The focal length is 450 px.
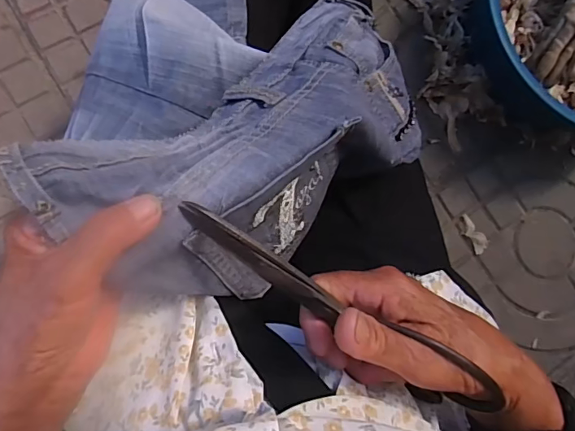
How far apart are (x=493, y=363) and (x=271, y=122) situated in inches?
7.17

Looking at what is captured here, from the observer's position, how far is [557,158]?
24.81 inches

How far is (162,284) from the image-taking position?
0.25 meters

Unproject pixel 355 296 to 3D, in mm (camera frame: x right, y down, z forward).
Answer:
(38, 44, 260)

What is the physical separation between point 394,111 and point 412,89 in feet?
1.03

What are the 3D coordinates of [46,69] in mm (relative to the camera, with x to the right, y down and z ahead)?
(-304, -186, 559)

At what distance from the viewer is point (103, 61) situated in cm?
35.7

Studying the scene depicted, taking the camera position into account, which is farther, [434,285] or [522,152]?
[522,152]

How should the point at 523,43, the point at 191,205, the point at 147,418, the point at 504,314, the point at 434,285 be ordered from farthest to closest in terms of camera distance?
1. the point at 504,314
2. the point at 523,43
3. the point at 434,285
4. the point at 147,418
5. the point at 191,205

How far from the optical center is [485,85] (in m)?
0.59

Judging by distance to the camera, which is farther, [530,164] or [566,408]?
[530,164]

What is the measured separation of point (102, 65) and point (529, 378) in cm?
36.7

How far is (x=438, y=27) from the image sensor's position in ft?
2.02

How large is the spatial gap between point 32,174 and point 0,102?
0.44 metres

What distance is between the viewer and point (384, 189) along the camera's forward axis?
1.202 ft

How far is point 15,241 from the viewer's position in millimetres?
218

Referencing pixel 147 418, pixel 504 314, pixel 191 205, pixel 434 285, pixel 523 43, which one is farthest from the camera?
pixel 504 314

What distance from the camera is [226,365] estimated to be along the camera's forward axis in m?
0.27

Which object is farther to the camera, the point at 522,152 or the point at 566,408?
the point at 522,152

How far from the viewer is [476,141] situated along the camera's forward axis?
62.7 centimetres

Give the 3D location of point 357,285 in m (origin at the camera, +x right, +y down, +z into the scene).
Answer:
(0.040, 0.038, 0.261)

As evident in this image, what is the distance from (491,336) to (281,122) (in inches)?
6.69

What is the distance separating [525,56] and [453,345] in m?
0.46
